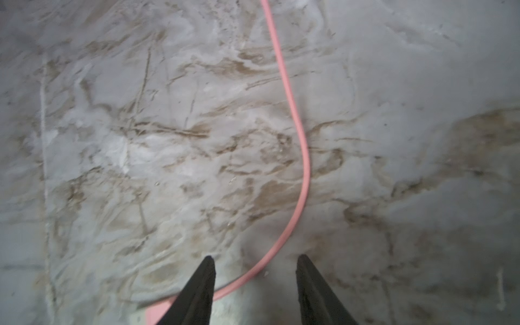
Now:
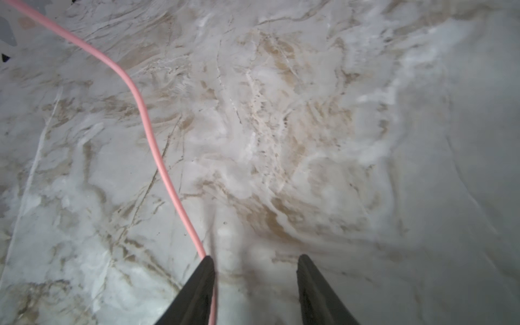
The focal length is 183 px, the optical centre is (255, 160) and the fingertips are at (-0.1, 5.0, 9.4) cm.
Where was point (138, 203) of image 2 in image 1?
[137, 99]
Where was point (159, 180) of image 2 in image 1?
[150, 79]
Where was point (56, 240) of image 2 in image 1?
[81, 148]
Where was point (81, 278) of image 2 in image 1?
[109, 160]
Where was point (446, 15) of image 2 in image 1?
out of view
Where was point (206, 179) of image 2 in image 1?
[186, 63]
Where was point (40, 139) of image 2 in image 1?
[41, 94]
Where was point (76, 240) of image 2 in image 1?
[96, 141]
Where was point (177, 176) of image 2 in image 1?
[163, 71]
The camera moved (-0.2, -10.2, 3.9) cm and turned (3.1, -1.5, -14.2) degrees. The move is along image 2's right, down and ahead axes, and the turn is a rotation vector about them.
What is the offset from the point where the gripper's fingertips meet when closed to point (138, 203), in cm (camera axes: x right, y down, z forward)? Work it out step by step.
Same point in image 1: (137, 99)
Lens distortion: small
Without the rotation = (137, 99) rotated by (-3.1, 1.5, 14.2) degrees = (162, 85)
Shift in y = 85 − 203 = -118 px
Pixels from centre = 85 − 160 = -75 px
Depth = (focal length × move down − pixels from centre × move ahead) ÷ shift = (183 × (-10.2) − (-75) × 3.9) ÷ (-118) = (-1866.6 − (-292.5)) ÷ (-118) = -1574.1 ÷ (-118) = 13.3 cm
Right of the camera ≈ -8.5 cm
Down from the camera ≈ 2.9 cm
From the fingertips = (right, down, depth) − fingertips = (-8.5, 2.9, 13.3) − (-0.1, 5.0, 9.4) = (-8.4, -2.1, 3.9) cm
Would closing now pinch that exact spot? no
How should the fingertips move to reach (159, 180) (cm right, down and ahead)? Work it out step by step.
Same point in image 1: (150, 79)
Lens distortion: small
Without the rotation = (150, 79) rotated by (-3.1, 1.5, 14.2) degrees = (180, 70)
Shift in y = 70 − 180 = -110 px
Pixels from centre = 70 − 160 = -90 px
Depth = (focal length × move down − pixels from centre × move ahead) ÷ shift = (183 × (-10.2) − (-90) × 3.9) ÷ (-110) = (-1866.6 − (-351)) ÷ (-110) = -1515.6 ÷ (-110) = 13.8 cm
Right of the camera = (x − centre x) × depth ÷ focal length = (159 − 255) × 13.8 ÷ 183 = -7.2 cm
Down from the camera = (y − centre y) × depth ÷ focal length = (180 − 160) × 13.8 ÷ 183 = 1.5 cm
From the fingertips = (right, down, depth) − fingertips = (-7.2, 1.5, 13.8) − (-0.1, 5.0, 9.4) = (-7.1, -3.5, 4.4) cm
Would closing now pinch that exact spot? no
